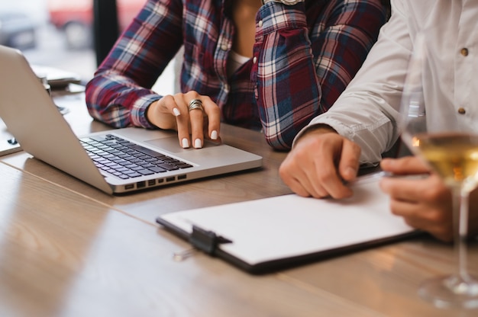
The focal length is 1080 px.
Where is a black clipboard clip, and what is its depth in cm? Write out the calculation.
Location: (201, 243)
Endpoints: (173, 255), (224, 237)
Apparent size = √((224 − 173)² + (255 − 237)²) = 54 px
Actual size ≈ 5.8 cm
Distance from the camera = focal length × actual size ÷ apparent size = 1080 × 5.8 ÷ 54 = 116.0 cm
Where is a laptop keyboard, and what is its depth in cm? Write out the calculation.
Location: (127, 157)
Endpoints: (83, 147), (192, 166)
Apparent size = √((192 − 83)² + (166 − 147)²) = 111 px
Actual size ≈ 15.8 cm
Distance from the camera = focal length × actual size ÷ apparent size = 1080 × 15.8 ÷ 111 = 153.7 cm
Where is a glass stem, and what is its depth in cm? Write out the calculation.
Location: (460, 231)
Endpoints: (459, 187), (463, 281)
Apparent size = √((463 − 459)² + (281 − 187)²) = 94 px
Actual size ≈ 9.3 cm
Distance from the camera = focal length × actual size ÷ apparent size = 1080 × 9.3 ÷ 94 = 106.9 cm
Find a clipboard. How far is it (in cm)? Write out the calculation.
Location: (291, 228)
Endpoints: (165, 228), (421, 232)
Apparent size = √((421 − 165)² + (232 − 228)²) = 256 px
Actual size ≈ 28.9 cm
Distance from the camera = focal length × actual size ÷ apparent size = 1080 × 28.9 ÷ 256 = 121.9 cm
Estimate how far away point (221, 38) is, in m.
1.992
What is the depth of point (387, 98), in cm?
161.6
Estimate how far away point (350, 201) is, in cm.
130.6
